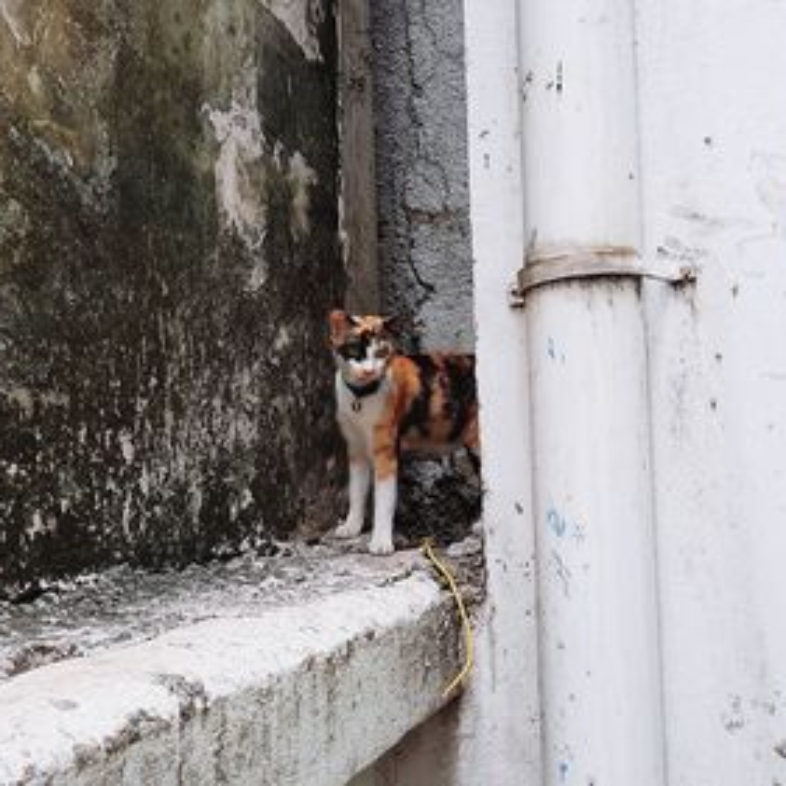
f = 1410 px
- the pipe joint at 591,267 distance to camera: 142 cm
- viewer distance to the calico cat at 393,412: 196 cm
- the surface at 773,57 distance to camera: 146 cm
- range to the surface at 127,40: 157 cm
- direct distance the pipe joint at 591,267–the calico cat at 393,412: 60 cm
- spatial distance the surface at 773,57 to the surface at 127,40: 70 cm
